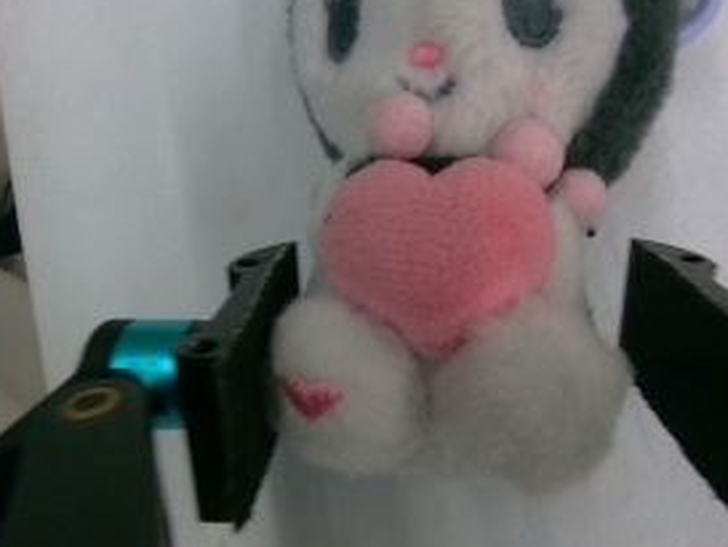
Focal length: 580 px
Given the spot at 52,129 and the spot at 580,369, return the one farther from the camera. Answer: spot at 52,129
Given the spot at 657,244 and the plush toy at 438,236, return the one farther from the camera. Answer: spot at 657,244
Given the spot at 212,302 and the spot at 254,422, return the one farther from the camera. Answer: spot at 212,302
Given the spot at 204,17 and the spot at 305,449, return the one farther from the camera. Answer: spot at 204,17
